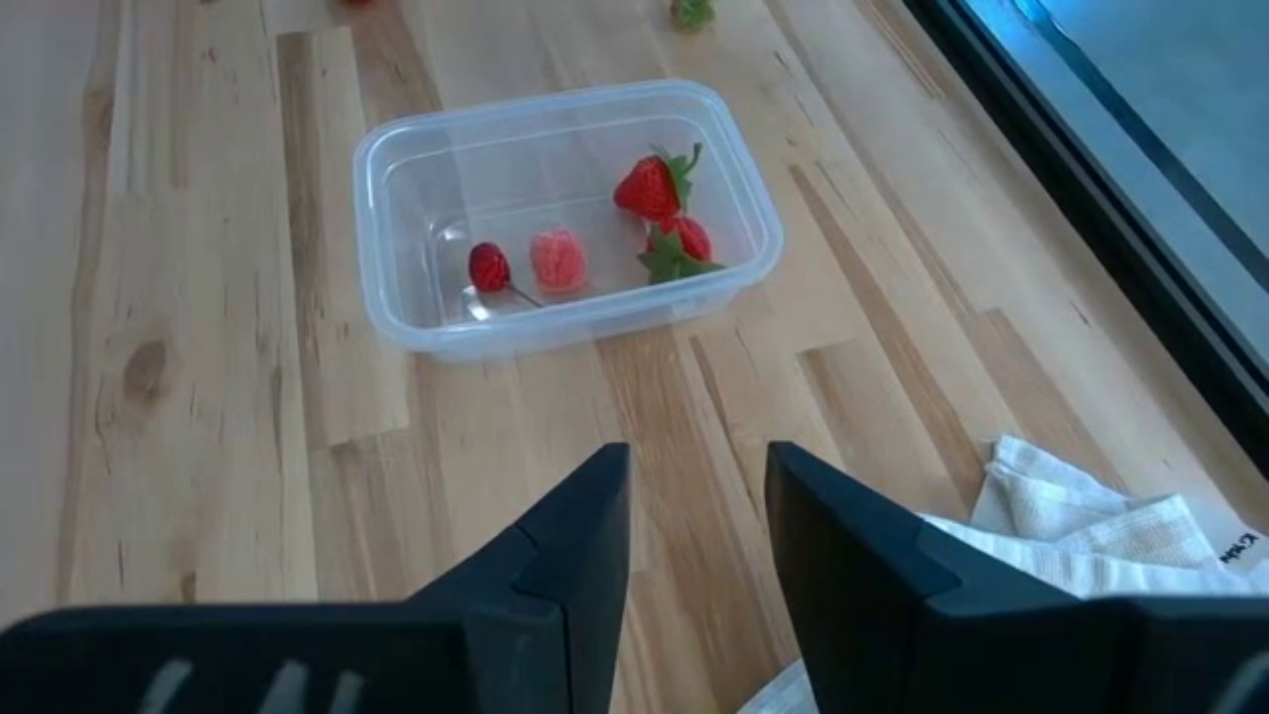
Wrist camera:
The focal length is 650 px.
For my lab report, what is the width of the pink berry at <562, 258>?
For the pink berry at <562, 258>, the width is 26 millimetres.

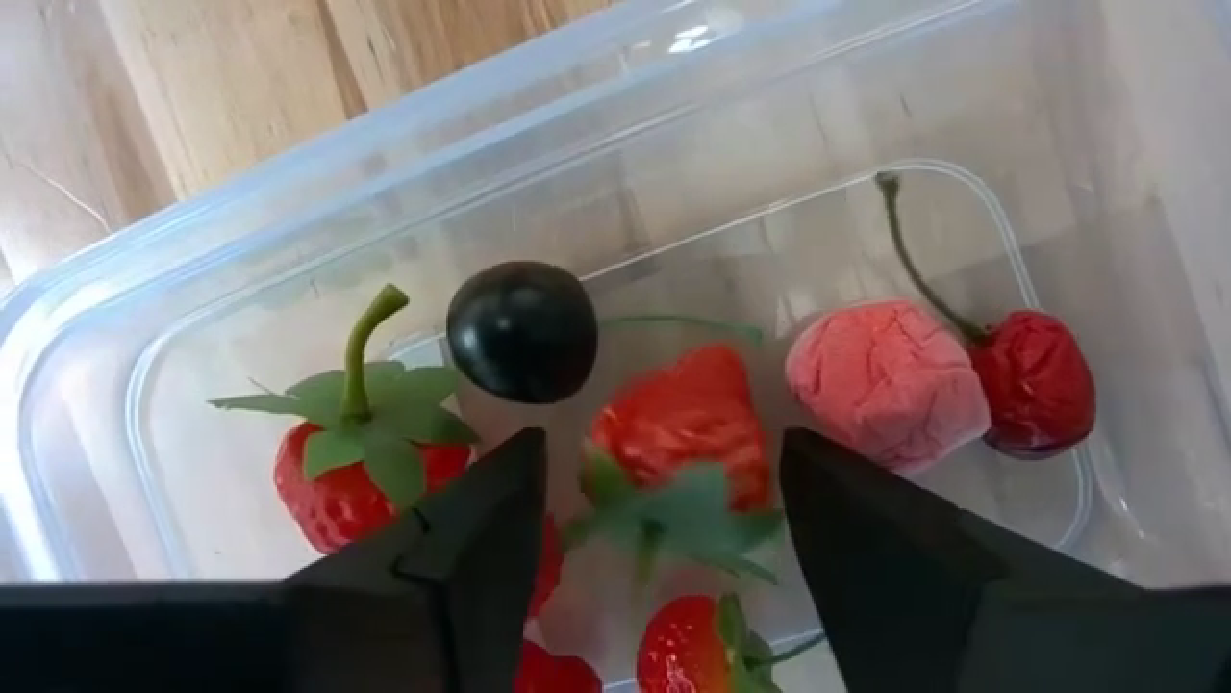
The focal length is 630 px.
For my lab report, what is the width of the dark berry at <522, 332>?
For the dark berry at <522, 332>, the width is 24 millimetres.

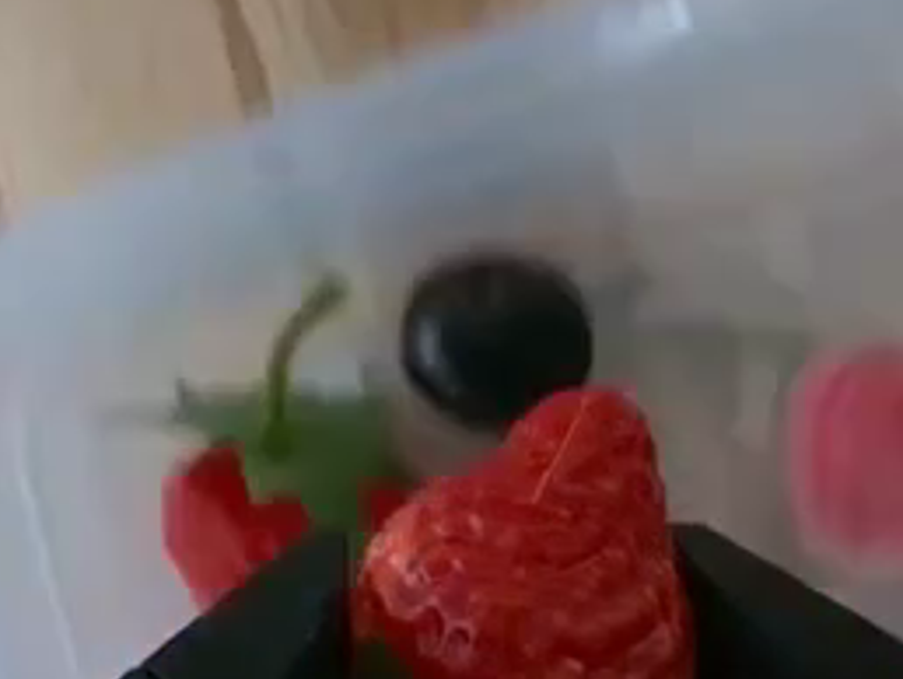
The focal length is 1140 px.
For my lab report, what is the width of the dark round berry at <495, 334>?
For the dark round berry at <495, 334>, the width is 27 millimetres.

